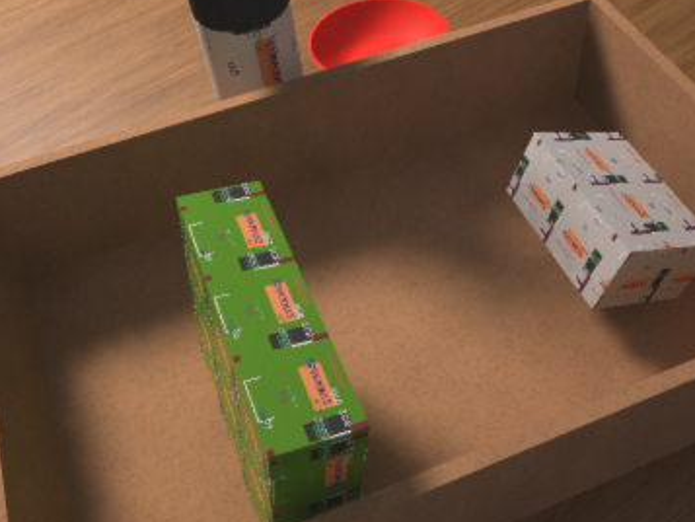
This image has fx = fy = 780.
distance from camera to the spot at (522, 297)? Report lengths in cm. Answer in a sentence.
It's about 67.4 cm away.

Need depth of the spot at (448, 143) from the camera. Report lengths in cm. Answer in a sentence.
It's about 80.8 cm away.

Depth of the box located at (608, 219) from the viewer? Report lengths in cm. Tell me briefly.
Depth: 59.9 cm.

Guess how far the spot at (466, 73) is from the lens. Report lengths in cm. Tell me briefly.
About 75.6 cm from the camera.

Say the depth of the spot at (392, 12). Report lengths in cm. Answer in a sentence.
It's about 92.8 cm away.

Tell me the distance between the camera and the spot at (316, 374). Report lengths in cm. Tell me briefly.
Estimated at 44.5 cm.

